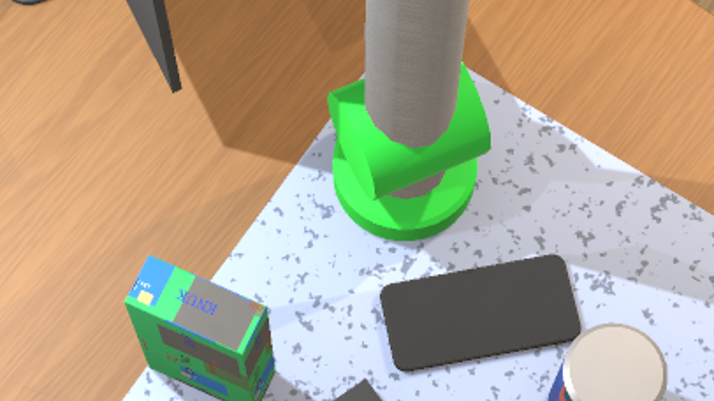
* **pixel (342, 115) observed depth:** 4.3 feet
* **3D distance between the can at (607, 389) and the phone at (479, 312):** 0.5 feet
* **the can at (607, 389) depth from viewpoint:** 4.1 feet
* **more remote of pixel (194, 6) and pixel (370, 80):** pixel (194, 6)
